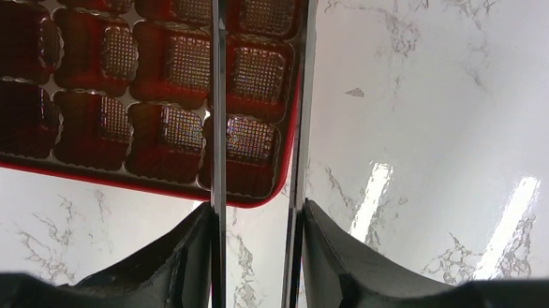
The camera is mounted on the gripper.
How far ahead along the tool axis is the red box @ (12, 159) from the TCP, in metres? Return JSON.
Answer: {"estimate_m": 0.055}
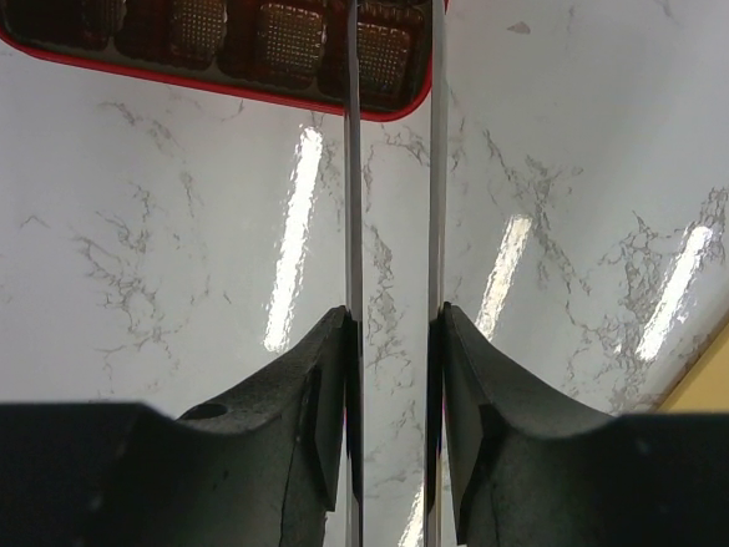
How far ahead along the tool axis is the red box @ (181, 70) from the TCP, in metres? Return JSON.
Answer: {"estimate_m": 0.110}
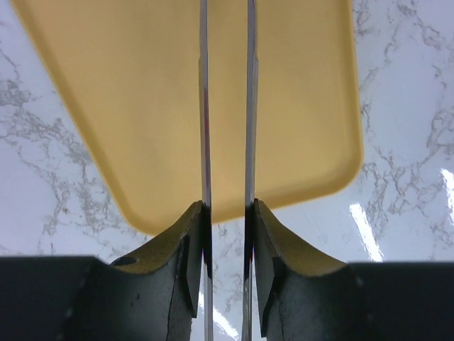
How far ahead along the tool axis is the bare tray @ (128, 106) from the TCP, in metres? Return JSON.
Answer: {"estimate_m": 0.102}
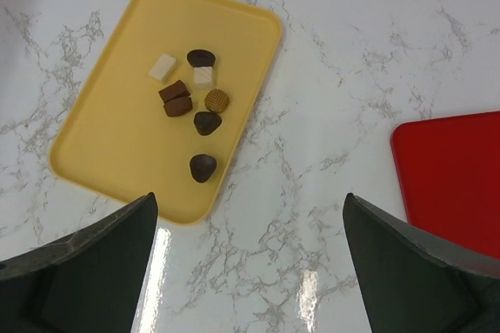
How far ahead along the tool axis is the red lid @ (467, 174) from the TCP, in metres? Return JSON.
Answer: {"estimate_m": 0.157}
